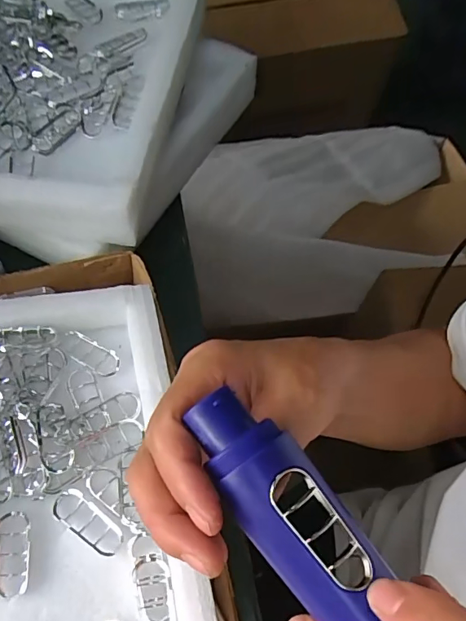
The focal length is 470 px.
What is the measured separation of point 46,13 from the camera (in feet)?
1.507

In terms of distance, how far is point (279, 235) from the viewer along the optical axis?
3.015 feet

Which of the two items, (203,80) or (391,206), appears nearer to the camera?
(203,80)

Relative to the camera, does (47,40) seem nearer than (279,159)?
Yes

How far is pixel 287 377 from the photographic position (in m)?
0.220

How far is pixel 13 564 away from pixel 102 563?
0.055 meters

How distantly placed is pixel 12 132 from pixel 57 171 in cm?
6.8

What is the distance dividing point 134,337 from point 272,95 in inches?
50.18

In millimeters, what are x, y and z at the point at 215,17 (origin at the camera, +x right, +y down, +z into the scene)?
(-71, -707, 1390)

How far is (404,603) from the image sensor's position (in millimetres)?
148

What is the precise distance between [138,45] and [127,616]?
0.459m

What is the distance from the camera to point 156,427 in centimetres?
18.4

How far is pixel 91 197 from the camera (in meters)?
0.357

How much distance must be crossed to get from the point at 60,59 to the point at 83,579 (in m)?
0.431

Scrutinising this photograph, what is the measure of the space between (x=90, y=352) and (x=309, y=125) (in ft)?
4.865

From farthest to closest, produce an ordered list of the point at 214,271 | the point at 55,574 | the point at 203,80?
the point at 214,271
the point at 203,80
the point at 55,574

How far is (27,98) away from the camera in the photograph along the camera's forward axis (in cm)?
42.0

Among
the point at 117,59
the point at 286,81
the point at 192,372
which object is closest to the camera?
the point at 192,372

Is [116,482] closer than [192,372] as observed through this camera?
No

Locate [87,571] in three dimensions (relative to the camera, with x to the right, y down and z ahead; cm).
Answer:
(-8.8, 15.9, 24.6)

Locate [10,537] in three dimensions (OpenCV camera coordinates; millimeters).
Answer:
(-138, 140, 248)

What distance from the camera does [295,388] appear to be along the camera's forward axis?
21.4 centimetres

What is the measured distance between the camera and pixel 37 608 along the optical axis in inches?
9.01
